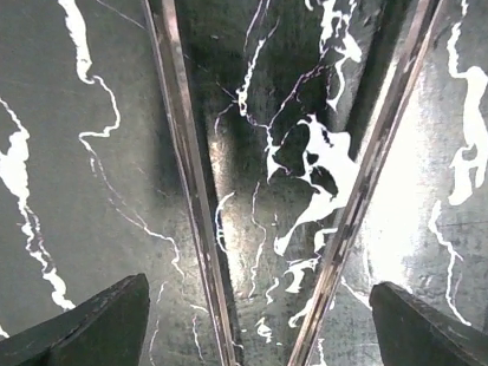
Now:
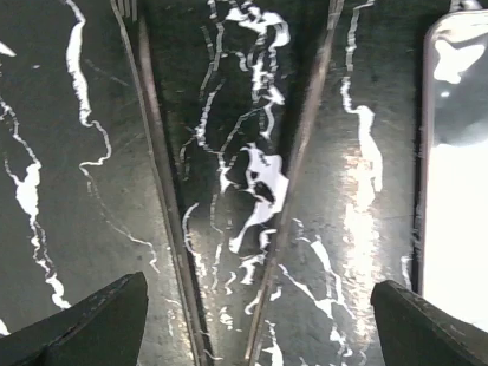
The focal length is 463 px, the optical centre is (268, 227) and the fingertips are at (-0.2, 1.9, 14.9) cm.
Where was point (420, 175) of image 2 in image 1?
out of view
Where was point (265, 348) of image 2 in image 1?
[310, 365]
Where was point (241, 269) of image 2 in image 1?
[287, 275]
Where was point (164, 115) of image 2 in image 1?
[193, 70]
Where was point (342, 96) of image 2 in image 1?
[447, 52]
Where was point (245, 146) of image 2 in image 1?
[303, 119]
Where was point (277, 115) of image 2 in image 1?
[350, 76]
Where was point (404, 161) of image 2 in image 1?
out of view
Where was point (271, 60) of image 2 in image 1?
out of view
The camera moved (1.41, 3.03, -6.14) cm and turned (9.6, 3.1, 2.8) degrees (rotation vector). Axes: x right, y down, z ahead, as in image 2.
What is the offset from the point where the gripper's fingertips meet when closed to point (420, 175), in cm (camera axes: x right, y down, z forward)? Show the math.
Match in image 1: out of view, so can't triangulate
Estimated depth ≈ 24.7 cm
Right of the camera = (x − centre x) × depth / focal length = (420 − 268) × 24.7 / 463 = 8.1 cm
Down from the camera = (y − centre y) × depth / focal length = (175 − 227) × 24.7 / 463 = -2.8 cm
Offset = (right, down, depth) − fingertips = (8.1, -2.8, 24.7) − (-0.2, 1.9, 14.9) = (8.3, -4.7, 9.8) cm
Between the fingers? no
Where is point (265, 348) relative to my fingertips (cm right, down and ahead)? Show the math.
Match in image 1: (310, 365)
Lens distortion: small
Corrected for the turn = (310, 365) rotated by (-9.6, -3.1, -2.8) degrees = (296, 452)
Parallax in y = 452 − 348 = 104 px
Pixels from centre = 452 − 227 = 225 px
Depth = (focal length × move down − pixels from centre × move ahead) / parallax = (463 × 3.03 − 225 × (-6.14)) / 104 = (1402.89 − (-1381.5)) / 104 = 2784.39 / 104 = 26.8 cm
Right of the camera = (x − centre x) × depth / focal length = (265 − 268) × 26.8 / 463 = -0.2 cm
Down from the camera = (y − centre y) × depth / focal length = (348 − 227) × 26.8 / 463 = 7.0 cm
Offset = (right, down, depth) − fingertips = (-0.2, 7.0, 26.8) − (-0.2, 1.9, 14.9) = (0.0, 5.1, 11.9) cm
Between the fingers? no
